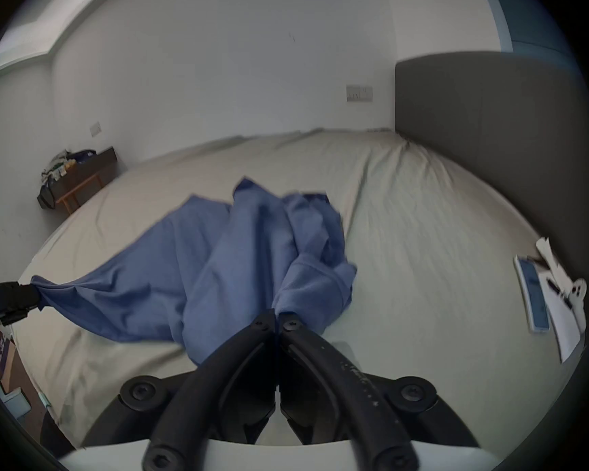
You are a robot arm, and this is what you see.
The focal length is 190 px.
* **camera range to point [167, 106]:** 955 millimetres
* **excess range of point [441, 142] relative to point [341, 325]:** 439 millimetres
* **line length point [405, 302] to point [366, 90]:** 1281 millimetres
